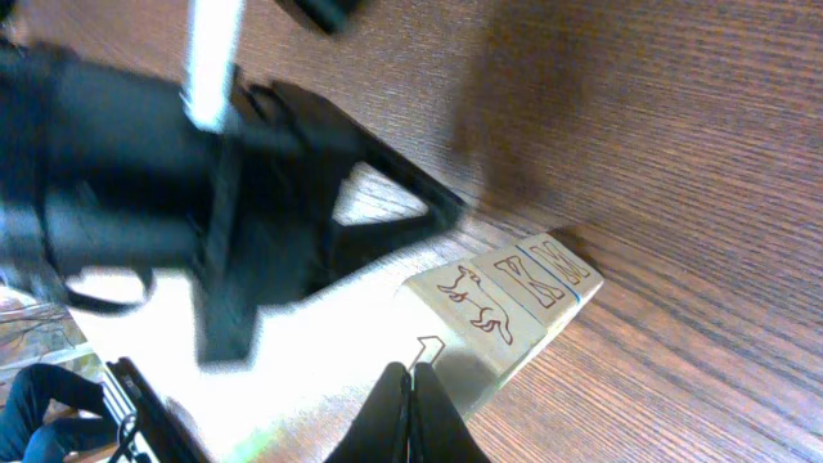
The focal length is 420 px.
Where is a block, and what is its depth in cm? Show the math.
Pixel: (542, 246)
Edge pixels: (531, 237), (594, 292)
Apparent size = sqrt((594 - 531)**2 + (292 - 237)**2) = 84 px
Real size ~ 2.8 cm
Depth = focal length * real size / apparent size = 420 * 2.8 / 84 = 14.0 cm
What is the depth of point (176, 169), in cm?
10.4
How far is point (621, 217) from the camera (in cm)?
15.1
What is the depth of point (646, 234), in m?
0.146
